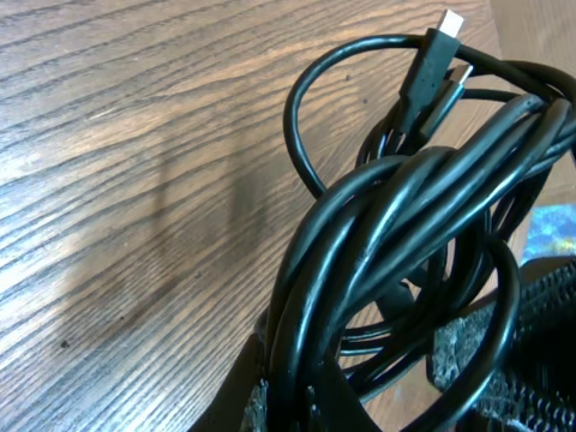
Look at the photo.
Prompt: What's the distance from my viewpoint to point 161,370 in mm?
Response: 160 mm.

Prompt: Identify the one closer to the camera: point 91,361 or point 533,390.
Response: Point 533,390.

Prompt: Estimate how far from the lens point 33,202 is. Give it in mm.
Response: 133 mm.

